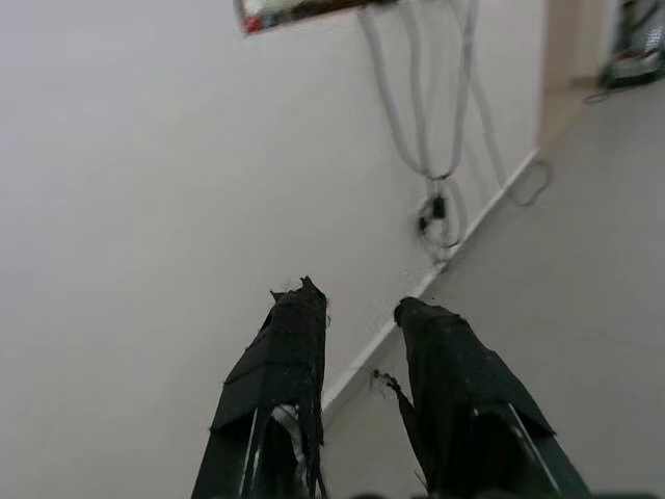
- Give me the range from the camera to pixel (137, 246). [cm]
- 56.7 cm.
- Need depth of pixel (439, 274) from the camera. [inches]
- 51.9 in.
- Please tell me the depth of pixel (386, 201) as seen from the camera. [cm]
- 100.4 cm.
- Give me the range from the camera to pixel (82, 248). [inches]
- 20.3 in.
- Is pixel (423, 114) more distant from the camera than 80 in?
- No.
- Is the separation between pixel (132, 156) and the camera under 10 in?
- No.
